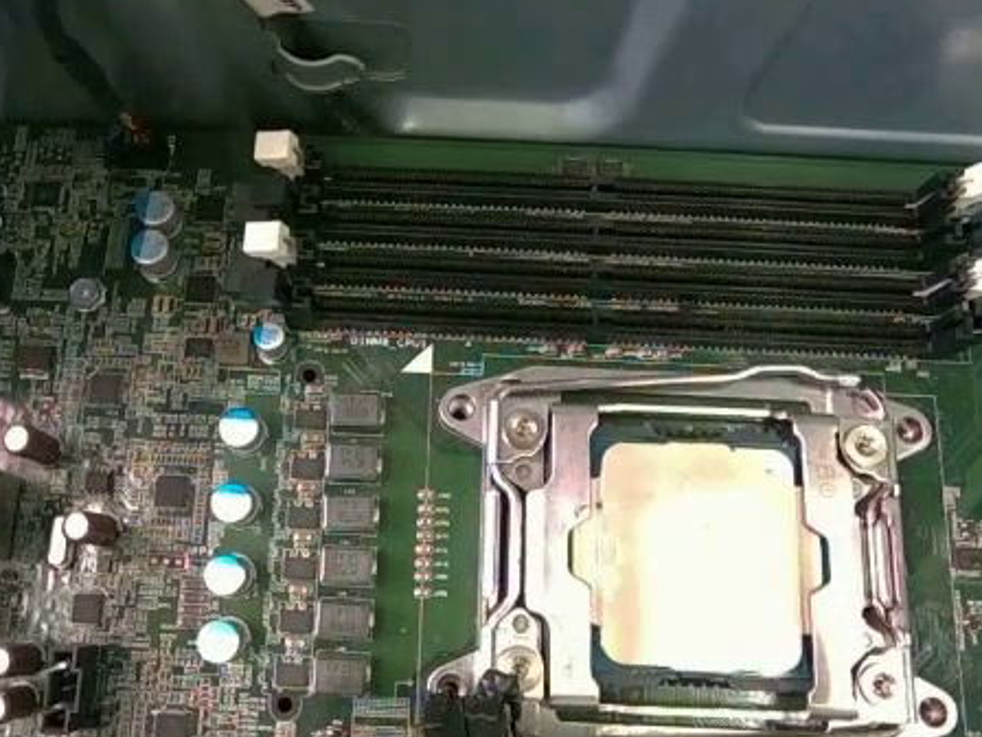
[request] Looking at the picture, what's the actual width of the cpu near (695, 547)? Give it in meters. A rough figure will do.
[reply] 0.04
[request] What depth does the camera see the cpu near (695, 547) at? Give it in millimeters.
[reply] 169
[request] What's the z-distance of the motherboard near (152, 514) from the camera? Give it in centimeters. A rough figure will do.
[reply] 18
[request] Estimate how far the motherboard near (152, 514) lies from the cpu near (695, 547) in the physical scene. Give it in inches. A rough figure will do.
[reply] 4
